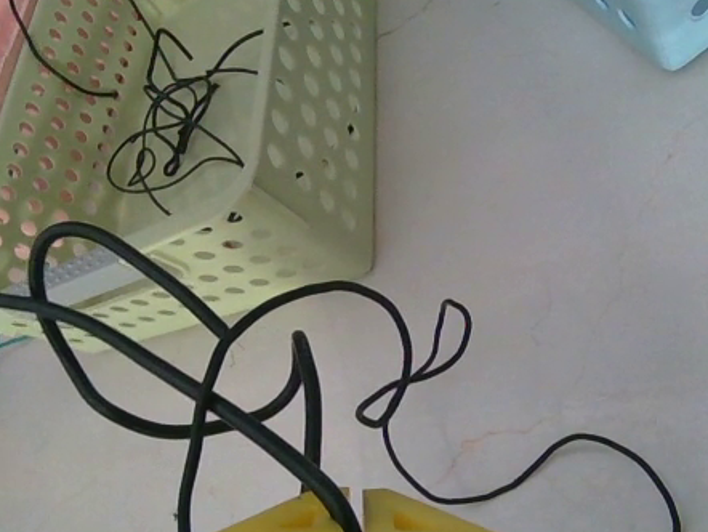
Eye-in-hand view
1. Quick one: depth of the spot at (50, 213) in millimetres?
358
2. Is the spot at (185, 20) or is the spot at (228, 111) the farther one from the camera?
spot at (185, 20)
3. Report the depth value at the spot at (514, 87). Give it in millimetres.
258
4. In this picture, how far from the camera is the spot at (665, 431) in millimetres?
175
5. What's the camera depth reading for the spot at (249, 4) in millimetres?
407
6. Please report the distance between the lens and the spot at (623, 343). Give it in millimetres.
192
7. What's the as-the-crow-flies distance from the spot at (249, 4) to the spot at (623, 343) in millimetres?
324
8. The spot at (665, 431) to the spot at (228, 111), how far in millimetres?
286
